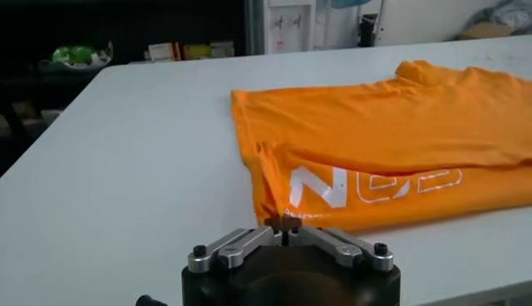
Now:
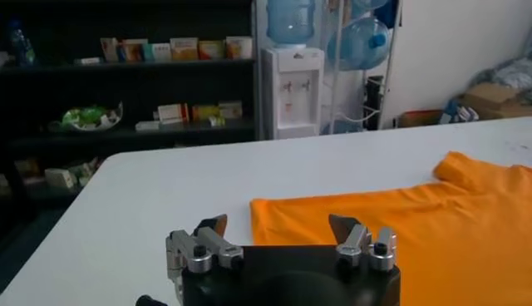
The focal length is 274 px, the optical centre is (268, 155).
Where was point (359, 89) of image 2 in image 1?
[353, 28]
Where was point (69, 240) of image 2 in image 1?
[78, 118]
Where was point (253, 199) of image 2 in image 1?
[234, 90]
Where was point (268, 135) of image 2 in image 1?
hidden
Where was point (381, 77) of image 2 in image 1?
[376, 15]
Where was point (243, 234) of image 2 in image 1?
[225, 111]
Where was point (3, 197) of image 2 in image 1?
[4, 137]
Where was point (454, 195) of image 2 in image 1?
[407, 86]
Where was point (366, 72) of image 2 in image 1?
[361, 11]
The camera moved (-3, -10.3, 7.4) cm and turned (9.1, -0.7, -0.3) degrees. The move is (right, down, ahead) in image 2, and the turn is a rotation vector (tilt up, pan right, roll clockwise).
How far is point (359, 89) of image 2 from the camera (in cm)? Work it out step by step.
Match in image 1: (353, 28)
Lens distortion: small
With the camera's turn undone = (353, 28) rotated by (-9.1, 0.7, 0.3) degrees = (352, 78)
Disparity in y = 78 - 89 = -11 px
Pixels from centre = 78 - 155 = -77 px
Depth = (focal length * move down - pixels from centre * move ahead) / disparity = (274 * (-10.3) - (-77) * 7.4) / (-11) = (-2822.2 - (-569.8)) / (-11) = -2252.4 / (-11) = 204.8 cm
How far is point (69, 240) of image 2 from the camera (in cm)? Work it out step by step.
Match in image 1: (78, 118)
Lens distortion: small
With the camera's turn undone = (78, 118) rotated by (-9.1, 0.7, 0.3) degrees = (85, 161)
Disparity in y = 161 - 240 = -79 px
Pixels from centre = 161 - 155 = 6 px
Depth = (focal length * move down - pixels from centre * move ahead) / disparity = (274 * (-10.3) - 6 * 7.4) / (-79) = (-2822.2 - 44.4) / (-79) = -2866.6 / (-79) = 36.3 cm
